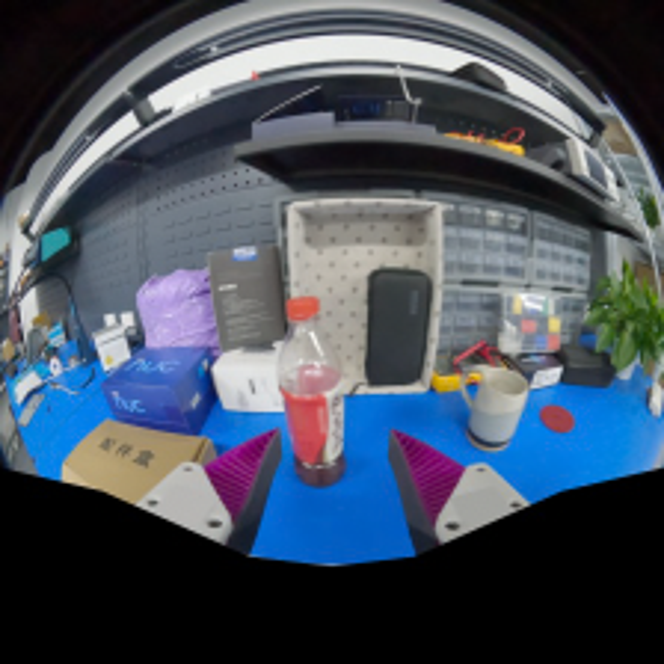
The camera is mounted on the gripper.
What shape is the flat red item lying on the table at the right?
Round, like a disc.
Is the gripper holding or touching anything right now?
No, the gripper is open and doesn't appear to be holding anything.
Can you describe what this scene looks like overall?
This is a wide, curved view of a workbench with a bright blue top, with several boxes, a plastic bottle, a mug and a leafy plant on or around it. Behind the bench are a dark pegboard, small storage drawers and a shelf holding various equipment. Two gripper fingers reach in from the bottom of the picture.
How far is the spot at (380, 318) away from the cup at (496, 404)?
23.2 cm
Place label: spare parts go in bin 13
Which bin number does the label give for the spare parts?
The label says the spare parts go in bin 13.
